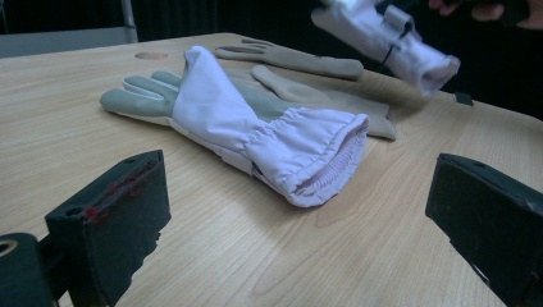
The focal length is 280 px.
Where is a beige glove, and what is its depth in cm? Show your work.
Position in the image: (255, 50)
Endpoints: (221, 46), (363, 70)
Apparent size = sqrt((363 - 221)^2 + (70 - 46)^2) = 144 px
Real size: about 23.9 cm
Distance from the camera = focal length * real size / apparent size = 280 * 23.9 / 144 = 46.5 cm
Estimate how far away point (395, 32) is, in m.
0.303
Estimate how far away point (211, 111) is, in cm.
21.6
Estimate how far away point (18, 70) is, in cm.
34.2
